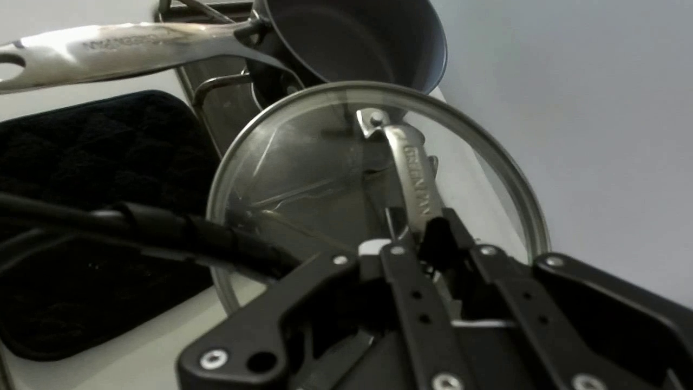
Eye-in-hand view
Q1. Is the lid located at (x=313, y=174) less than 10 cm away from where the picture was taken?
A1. No.

